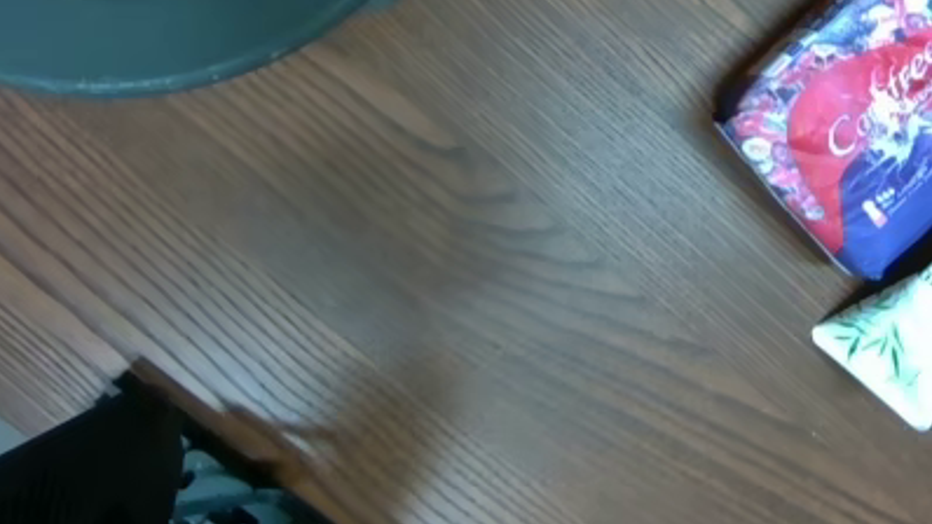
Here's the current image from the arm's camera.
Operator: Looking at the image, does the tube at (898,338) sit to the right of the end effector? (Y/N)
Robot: Y
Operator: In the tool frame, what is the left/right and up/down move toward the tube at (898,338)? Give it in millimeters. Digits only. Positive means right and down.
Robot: 176, 190
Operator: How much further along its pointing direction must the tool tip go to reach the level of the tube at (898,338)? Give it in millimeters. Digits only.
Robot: 250
